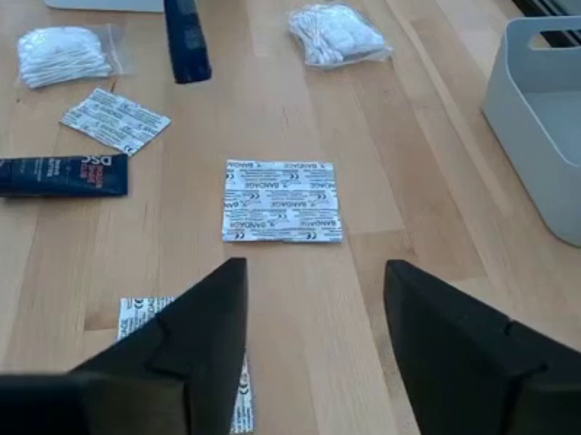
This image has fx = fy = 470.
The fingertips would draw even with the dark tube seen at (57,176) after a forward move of 25 centimeters.
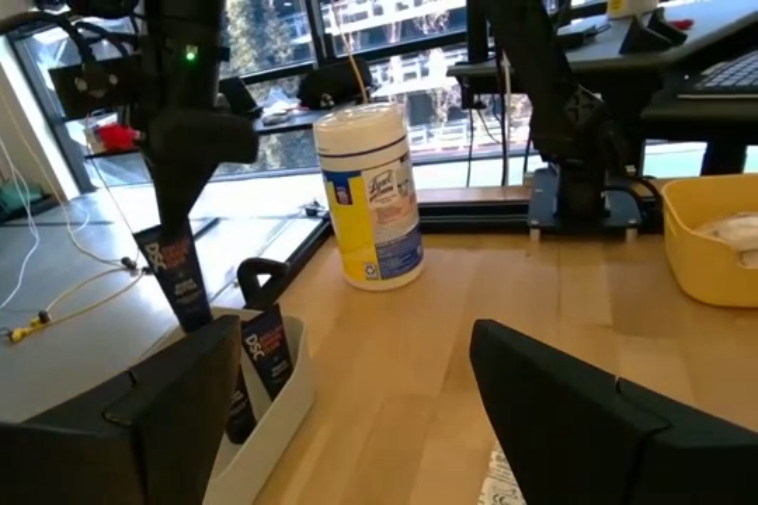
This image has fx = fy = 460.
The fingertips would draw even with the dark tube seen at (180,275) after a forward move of 25 centimeters.
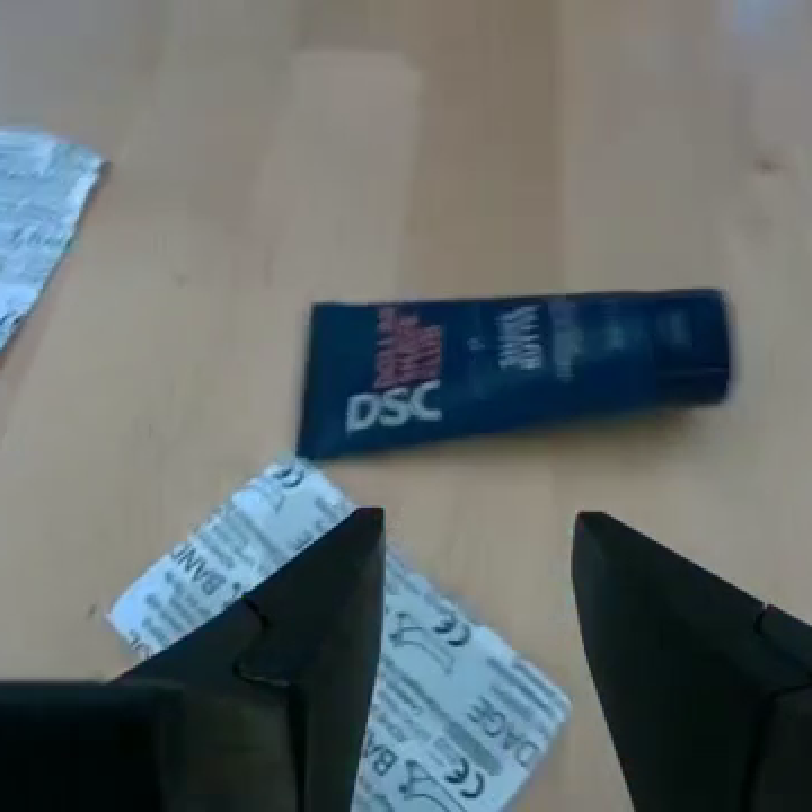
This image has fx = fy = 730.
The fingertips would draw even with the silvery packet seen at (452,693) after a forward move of 3 centimeters.
